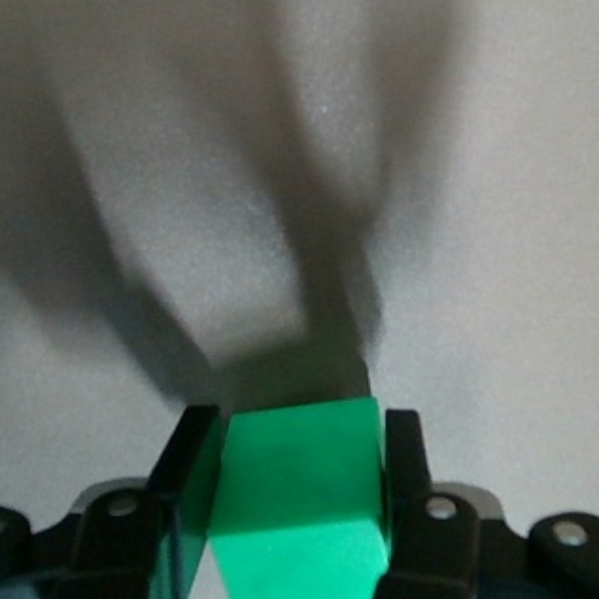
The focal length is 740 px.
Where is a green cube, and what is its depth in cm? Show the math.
Position in the image: (297, 516)
Opposite edges: (209, 529), (383, 519)
Size in the image = sqrt((383 - 209)^2 + (529 - 519)^2) = 174 px
Actual size ≈ 3.1 cm
Distance from the camera = focal length * actual size / size in the image = 740 * 3.1 / 174 = 13.2 cm
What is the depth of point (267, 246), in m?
0.145
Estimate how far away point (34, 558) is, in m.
0.111
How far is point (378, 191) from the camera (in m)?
0.142
